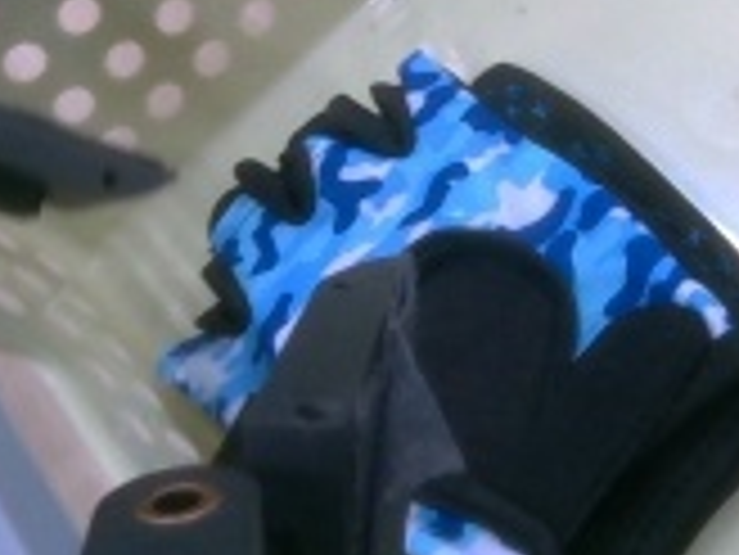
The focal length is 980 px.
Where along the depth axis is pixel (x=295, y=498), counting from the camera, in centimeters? 7.2
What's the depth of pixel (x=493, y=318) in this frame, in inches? 7.4
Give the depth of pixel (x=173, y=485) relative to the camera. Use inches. 2.8
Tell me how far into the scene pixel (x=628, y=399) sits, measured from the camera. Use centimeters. 16.1
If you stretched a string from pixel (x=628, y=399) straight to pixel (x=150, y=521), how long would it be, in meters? 0.109
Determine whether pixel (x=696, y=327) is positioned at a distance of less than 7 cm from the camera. No.
